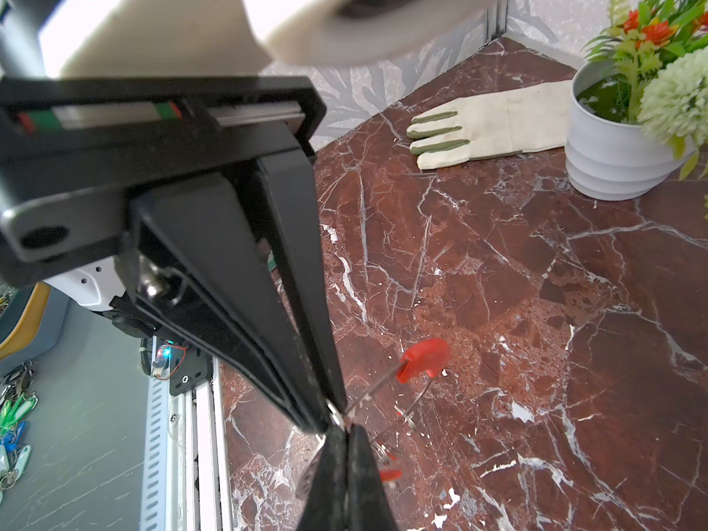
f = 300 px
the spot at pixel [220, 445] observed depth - 385 mm.
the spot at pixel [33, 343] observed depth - 563 mm.
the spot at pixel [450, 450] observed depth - 305 mm.
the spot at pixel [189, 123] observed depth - 74 mm.
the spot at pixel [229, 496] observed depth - 350 mm.
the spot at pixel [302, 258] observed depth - 90 mm.
